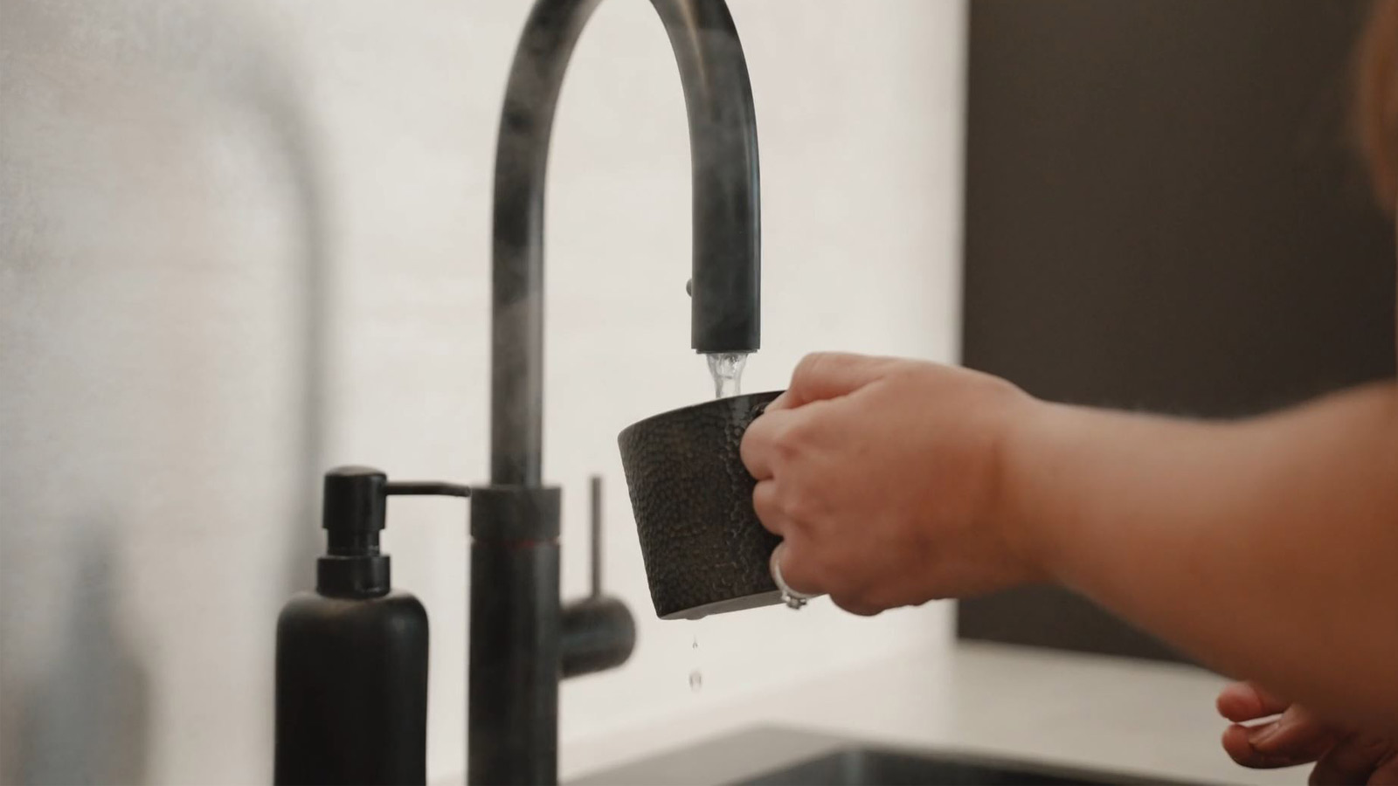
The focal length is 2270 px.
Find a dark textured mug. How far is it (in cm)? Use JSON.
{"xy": [698, 508], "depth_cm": 98.2}
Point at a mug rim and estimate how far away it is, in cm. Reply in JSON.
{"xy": [701, 406], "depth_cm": 96.9}
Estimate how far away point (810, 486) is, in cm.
95.1
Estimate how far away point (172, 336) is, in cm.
116.2
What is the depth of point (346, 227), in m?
1.26
